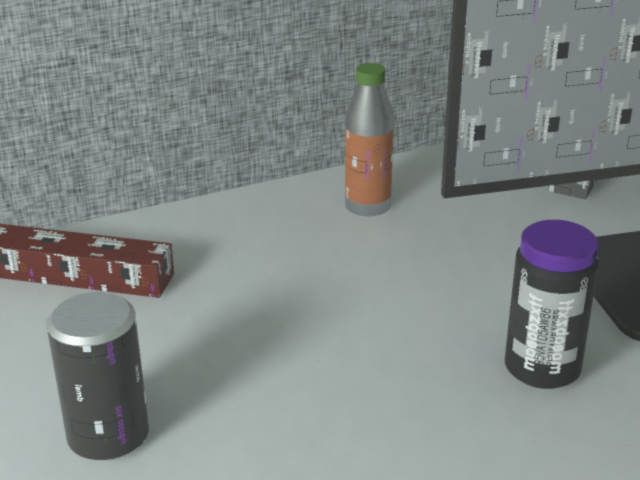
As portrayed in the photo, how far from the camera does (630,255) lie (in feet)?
3.501

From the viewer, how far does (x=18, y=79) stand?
1.308 m

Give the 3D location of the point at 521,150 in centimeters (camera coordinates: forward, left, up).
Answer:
(91.6, -17.4, 7.7)

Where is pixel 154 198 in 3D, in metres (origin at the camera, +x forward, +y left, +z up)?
(1.469, 0.229, 0.057)

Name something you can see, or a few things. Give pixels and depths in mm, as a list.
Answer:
- jar (551, 303): 855 mm
- can (99, 375): 787 mm

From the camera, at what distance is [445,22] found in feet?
5.006

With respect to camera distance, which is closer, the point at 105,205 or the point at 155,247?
the point at 155,247

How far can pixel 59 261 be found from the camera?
3.372 ft

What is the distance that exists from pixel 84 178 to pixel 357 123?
47.1 cm

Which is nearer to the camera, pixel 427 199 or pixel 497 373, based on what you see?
pixel 497 373

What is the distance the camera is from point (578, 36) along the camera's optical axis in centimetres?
87.0

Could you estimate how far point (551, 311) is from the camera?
2.817 feet

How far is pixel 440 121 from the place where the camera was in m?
1.609

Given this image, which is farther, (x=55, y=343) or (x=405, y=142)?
(x=405, y=142)

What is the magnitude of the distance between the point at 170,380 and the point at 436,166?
473 millimetres

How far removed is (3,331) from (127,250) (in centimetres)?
13.8

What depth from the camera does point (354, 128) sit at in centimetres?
110.5

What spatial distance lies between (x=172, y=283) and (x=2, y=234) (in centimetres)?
17.7
